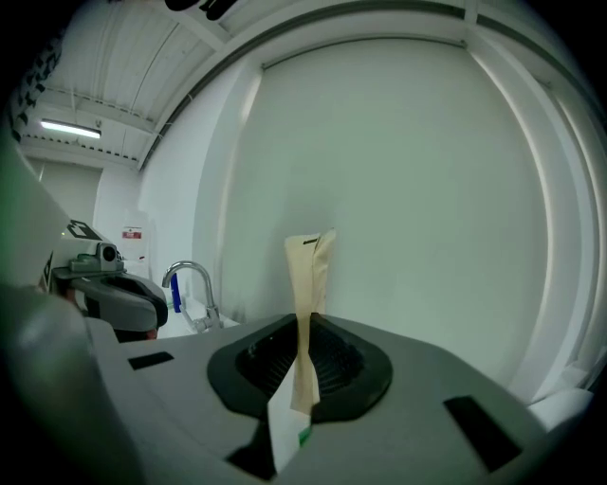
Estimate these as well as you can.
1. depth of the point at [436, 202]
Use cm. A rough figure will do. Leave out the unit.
33
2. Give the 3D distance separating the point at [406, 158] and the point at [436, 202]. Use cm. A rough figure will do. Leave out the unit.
17
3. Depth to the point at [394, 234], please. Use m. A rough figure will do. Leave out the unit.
0.39
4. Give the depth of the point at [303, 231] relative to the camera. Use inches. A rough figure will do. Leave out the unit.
20
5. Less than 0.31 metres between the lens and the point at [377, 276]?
No
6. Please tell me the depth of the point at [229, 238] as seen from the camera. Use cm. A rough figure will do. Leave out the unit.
66
